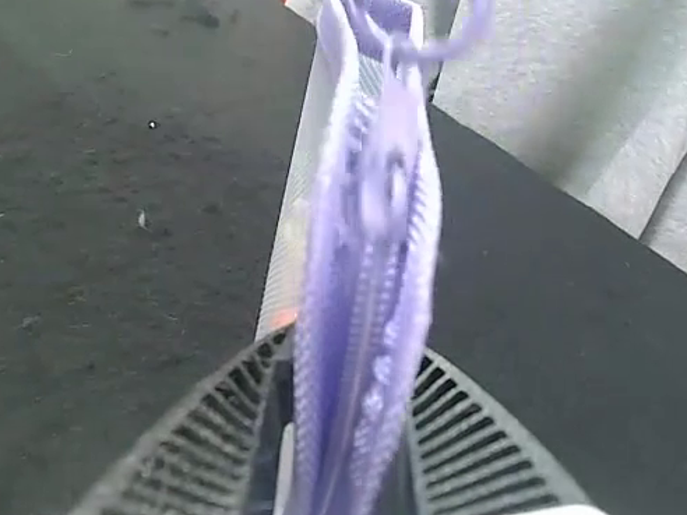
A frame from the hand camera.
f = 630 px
Operator: Using depth, how far is the spot at column 225, row 491 from the spot at column 261, row 416?
Robot: 16 mm.
Operator: in the picture how much farther away the spot at column 460, row 261 is than the spot at column 41, row 253
Robot: 64 mm.
Operator: camera to the spot at column 261, row 416 longer than camera to the spot at column 23, row 462? Answer yes or no.
Robot: No.
Operator: i need the depth for the spot at column 225, row 491
Robot: 91 mm.
Operator: At what distance from the camera does the spot at column 573, row 316 appear?
Robot: 380 mm.
Operator: Please tell me the depth of the spot at column 105, row 504 as seen from the camera.
Robot: 87 mm.
Operator: Compute the norm of the vector from the spot at column 460, row 261 to the spot at column 105, row 504.
Robot: 322 mm.
Operator: If you measured straight from the spot at column 41, row 253 to the spot at column 23, row 462 with a ruler, what would you get?
Robot: 112 mm.
